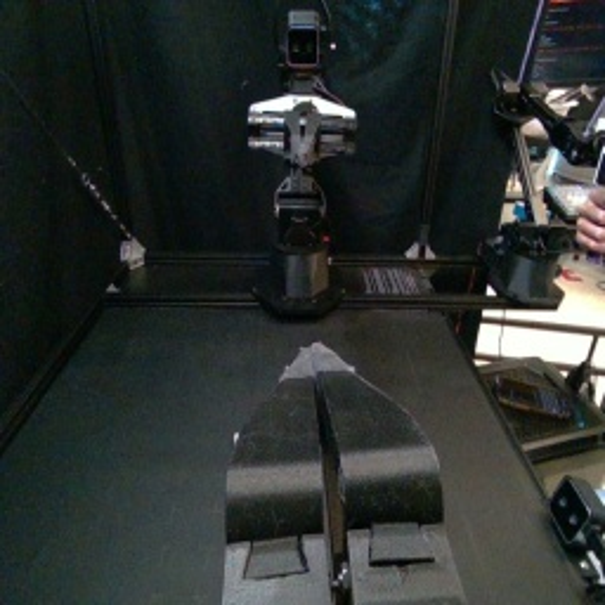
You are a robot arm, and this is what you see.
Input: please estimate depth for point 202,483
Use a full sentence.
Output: The camera sees point 202,483 at a depth of 482 millimetres.
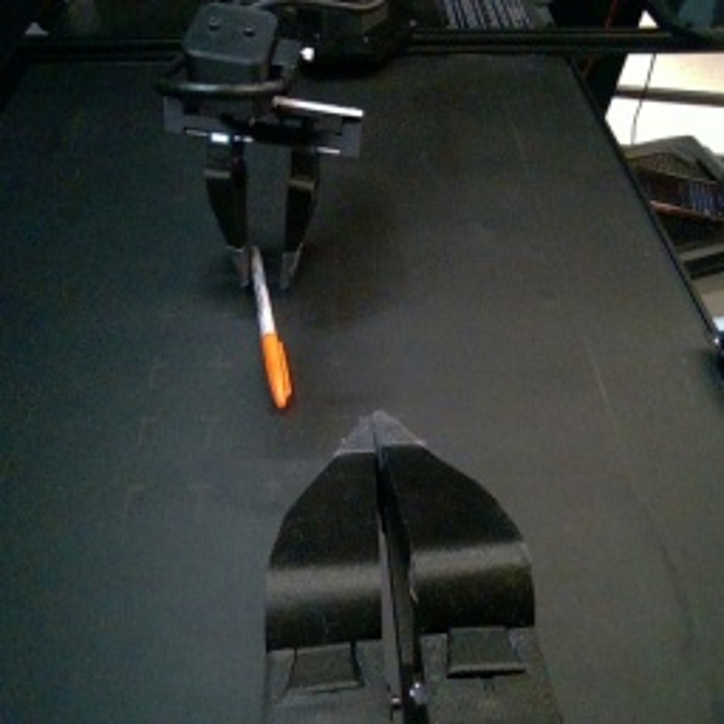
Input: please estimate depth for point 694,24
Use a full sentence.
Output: The camera sees point 694,24 at a depth of 618 millimetres.
